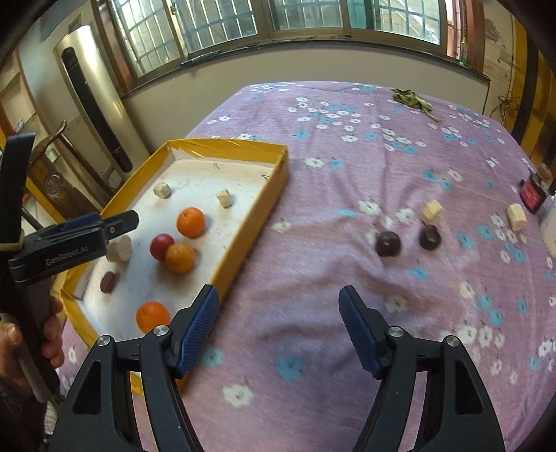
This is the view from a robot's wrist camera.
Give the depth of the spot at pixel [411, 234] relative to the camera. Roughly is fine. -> 8 inches
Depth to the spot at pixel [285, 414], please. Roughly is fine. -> 5 inches
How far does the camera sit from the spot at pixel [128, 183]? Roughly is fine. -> 11 inches
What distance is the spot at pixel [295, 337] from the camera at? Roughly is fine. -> 6 inches
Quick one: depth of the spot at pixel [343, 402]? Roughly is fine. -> 5 inches
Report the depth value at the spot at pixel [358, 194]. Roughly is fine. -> 9 inches
